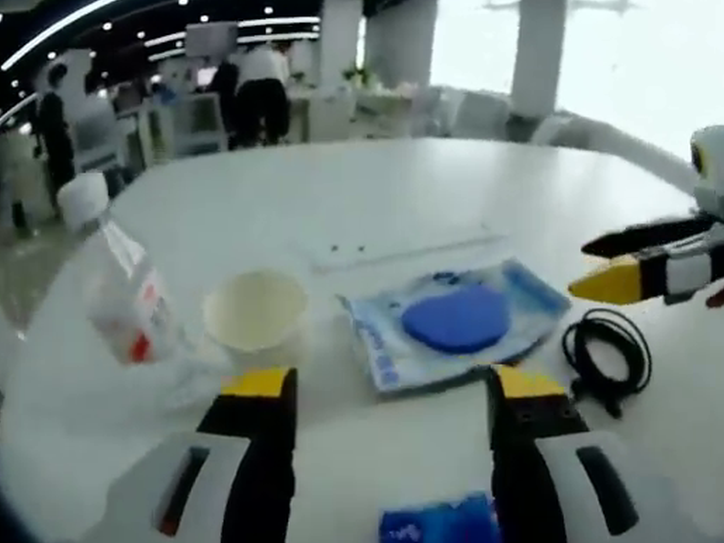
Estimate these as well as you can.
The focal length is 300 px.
What distance is point (398, 275) from the camera at?
Around 0.33 meters.
Estimate how far from the lens point (577, 27) is.
Around 1.36 meters.
i need the depth for point (340, 117)
Around 2.65 meters.
What is the depth separation between point (159, 199) and point (381, 48), the farther of the two?
Around 4.10 meters.
Less than 2.5 meters between the lens and point (484, 107)? (yes/no)
Yes.
